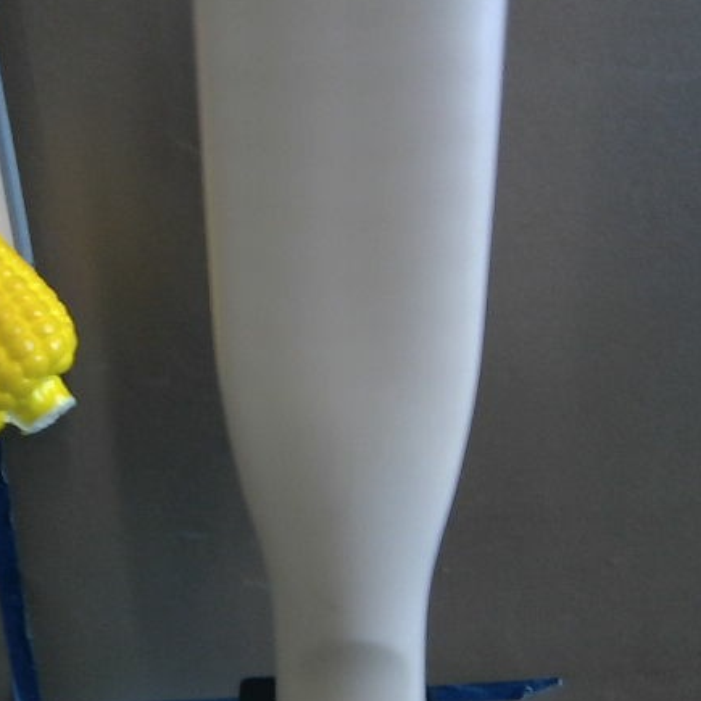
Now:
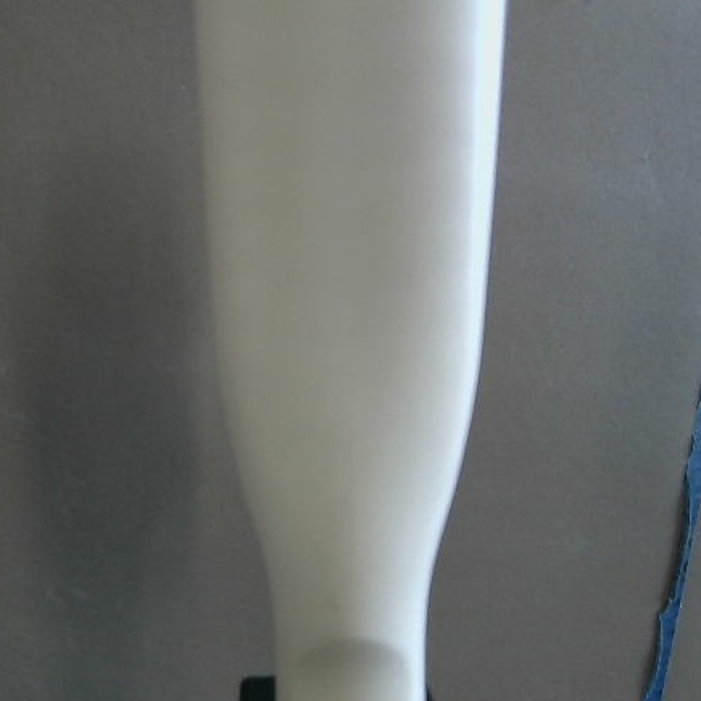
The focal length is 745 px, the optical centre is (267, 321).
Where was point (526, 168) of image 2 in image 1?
out of view
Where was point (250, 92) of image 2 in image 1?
moved
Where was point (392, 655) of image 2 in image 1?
moved
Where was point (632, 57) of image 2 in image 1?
out of view
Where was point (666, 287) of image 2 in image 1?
out of view
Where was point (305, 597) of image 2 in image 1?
moved
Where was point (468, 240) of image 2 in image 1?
moved
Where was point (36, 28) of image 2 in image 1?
out of view
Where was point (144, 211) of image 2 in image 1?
out of view
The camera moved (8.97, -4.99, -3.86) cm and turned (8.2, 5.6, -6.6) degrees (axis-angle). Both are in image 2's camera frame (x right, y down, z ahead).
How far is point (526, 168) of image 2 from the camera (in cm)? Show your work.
Match in image 1: out of view, so can't triangulate
Depth by eye ~ 29.0 cm
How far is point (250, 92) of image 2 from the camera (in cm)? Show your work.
Match in image 1: it moved, so can't triangulate
Depth by eye ~ 11.1 cm
